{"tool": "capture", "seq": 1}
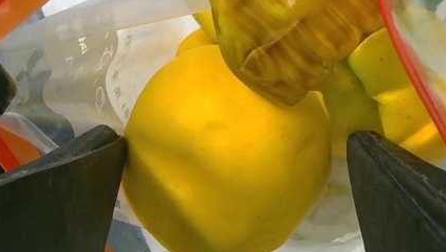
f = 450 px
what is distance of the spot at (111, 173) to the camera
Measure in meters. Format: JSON {"estimate_m": 0.137}
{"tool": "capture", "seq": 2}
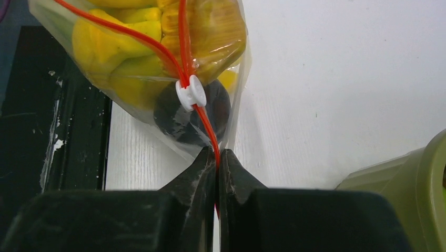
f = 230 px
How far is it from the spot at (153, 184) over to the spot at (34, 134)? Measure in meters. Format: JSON {"estimate_m": 0.171}
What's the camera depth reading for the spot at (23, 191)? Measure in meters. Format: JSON {"estimate_m": 0.271}
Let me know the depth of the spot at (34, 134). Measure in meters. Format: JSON {"estimate_m": 0.295}
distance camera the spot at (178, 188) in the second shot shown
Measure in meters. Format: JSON {"estimate_m": 0.081}
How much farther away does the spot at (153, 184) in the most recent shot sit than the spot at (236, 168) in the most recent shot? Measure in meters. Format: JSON {"estimate_m": 0.189}
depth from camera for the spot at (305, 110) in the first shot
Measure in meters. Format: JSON {"estimate_m": 0.131}
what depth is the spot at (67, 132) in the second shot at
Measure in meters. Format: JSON {"estimate_m": 0.302}
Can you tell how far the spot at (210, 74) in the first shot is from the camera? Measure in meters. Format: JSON {"estimate_m": 0.132}
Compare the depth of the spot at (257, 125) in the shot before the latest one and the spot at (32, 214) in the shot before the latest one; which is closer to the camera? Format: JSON {"estimate": "spot at (32, 214) in the shot before the latest one"}
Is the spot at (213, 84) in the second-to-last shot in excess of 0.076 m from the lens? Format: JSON {"estimate": true}
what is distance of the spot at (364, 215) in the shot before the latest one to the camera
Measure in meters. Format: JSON {"estimate_m": 0.129}
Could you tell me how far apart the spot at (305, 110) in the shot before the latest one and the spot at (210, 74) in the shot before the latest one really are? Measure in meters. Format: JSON {"estimate_m": 0.030}
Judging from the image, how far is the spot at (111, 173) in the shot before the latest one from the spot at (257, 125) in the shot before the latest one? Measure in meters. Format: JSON {"estimate_m": 0.046}
